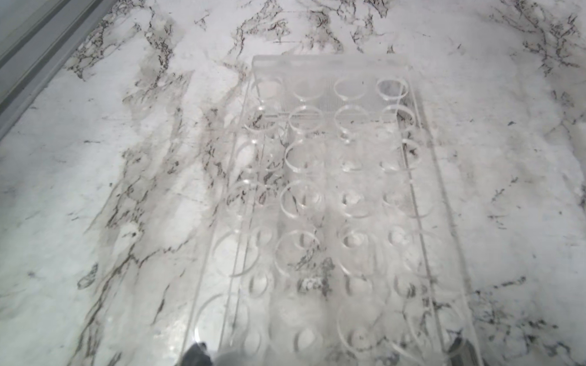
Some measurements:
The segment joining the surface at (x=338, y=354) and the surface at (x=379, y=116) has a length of 5 inches.
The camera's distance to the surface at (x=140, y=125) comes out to 7 inches.
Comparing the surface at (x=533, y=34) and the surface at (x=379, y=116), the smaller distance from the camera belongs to the surface at (x=379, y=116).
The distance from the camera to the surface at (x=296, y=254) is 5 inches.
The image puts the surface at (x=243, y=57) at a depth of 8 inches.
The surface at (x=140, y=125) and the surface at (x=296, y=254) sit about 5 inches from each other.
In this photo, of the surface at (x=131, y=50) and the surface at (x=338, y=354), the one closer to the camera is the surface at (x=338, y=354).
